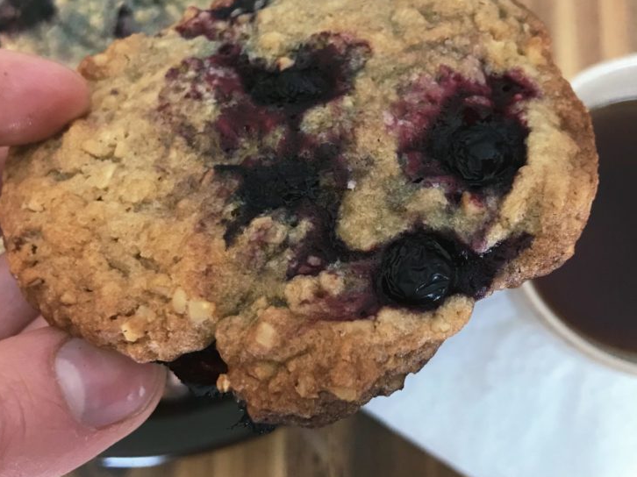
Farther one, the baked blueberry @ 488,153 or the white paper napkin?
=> The white paper napkin
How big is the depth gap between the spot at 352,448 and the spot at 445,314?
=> Approximately 102 mm
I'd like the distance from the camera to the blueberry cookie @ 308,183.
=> Approximately 214 mm
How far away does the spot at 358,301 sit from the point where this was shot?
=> Approximately 206 mm
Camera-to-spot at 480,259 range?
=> Approximately 210 mm
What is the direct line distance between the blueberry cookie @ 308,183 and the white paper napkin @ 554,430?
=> Approximately 124 mm
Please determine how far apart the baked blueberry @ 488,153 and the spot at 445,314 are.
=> Approximately 31 mm
